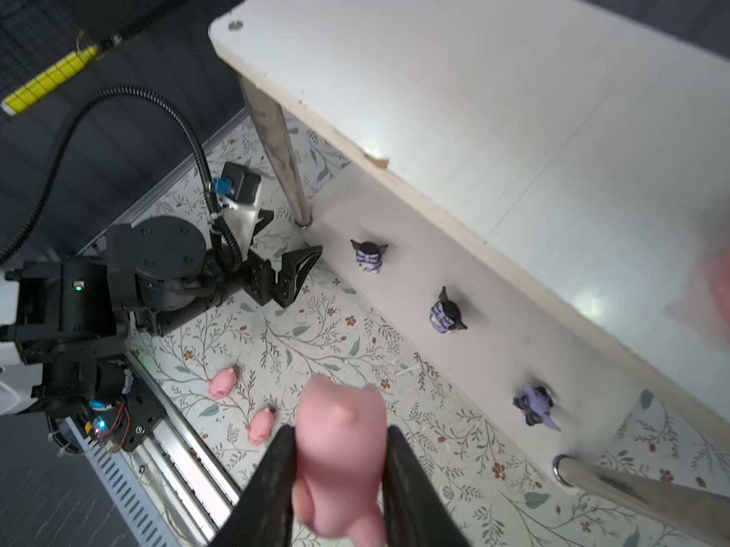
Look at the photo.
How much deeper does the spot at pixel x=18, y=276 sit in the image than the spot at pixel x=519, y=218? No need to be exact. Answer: Around 6 centimeters
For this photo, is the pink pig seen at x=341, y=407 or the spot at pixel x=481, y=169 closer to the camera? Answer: The pink pig seen at x=341, y=407
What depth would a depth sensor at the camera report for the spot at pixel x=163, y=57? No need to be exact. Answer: Around 53 centimeters
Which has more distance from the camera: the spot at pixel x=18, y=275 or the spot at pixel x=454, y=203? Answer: The spot at pixel x=18, y=275
